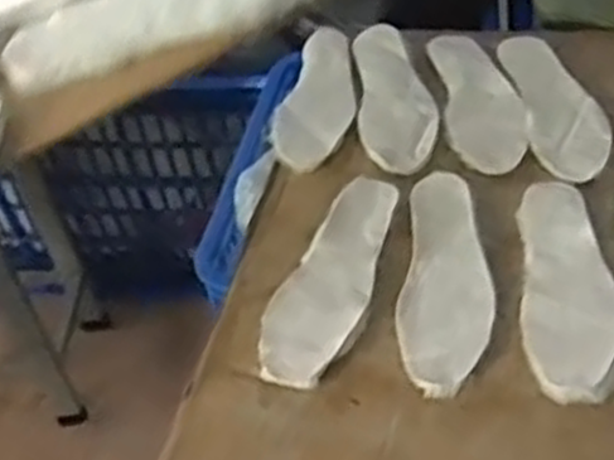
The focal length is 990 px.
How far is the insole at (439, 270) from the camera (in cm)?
100.0
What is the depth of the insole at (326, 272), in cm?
100.9
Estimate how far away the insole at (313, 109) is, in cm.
125.4
